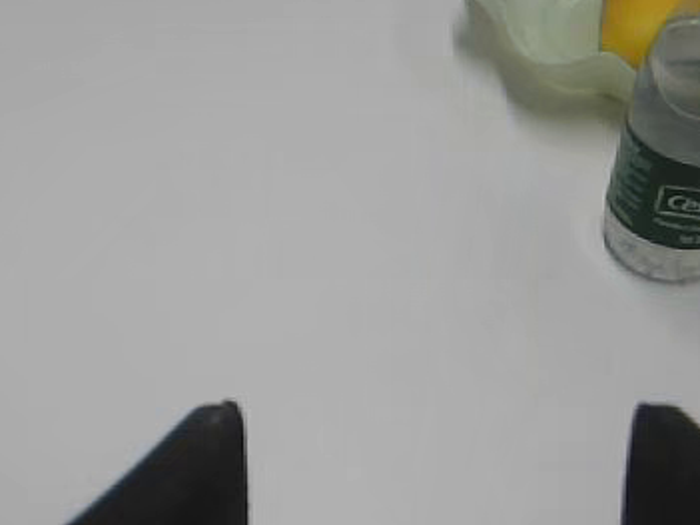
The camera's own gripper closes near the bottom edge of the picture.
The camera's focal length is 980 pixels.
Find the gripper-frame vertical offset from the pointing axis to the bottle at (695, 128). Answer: down by 3.2 centimetres
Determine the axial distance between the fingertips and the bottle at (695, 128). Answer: about 27.5 centimetres
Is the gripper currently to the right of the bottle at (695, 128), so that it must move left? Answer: no
